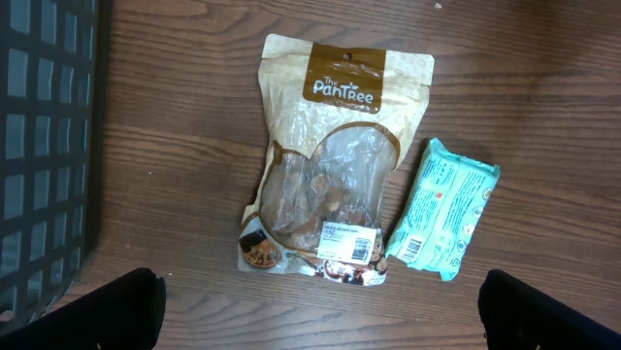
How long is the teal packet please? I need it in mm. Digits only.
Answer:
118
The teal packet width? I need it in mm. Digits only.
Answer:
71
I'm wondering whether the white barcode label at pixel (345, 243) is less wide than 30 millimeters. (Y/N)
Answer:
N
Where along the depth axis is the white barcode label at pixel (345, 243), counting from the camera? I need it in mm. Digits only.
Answer:
289
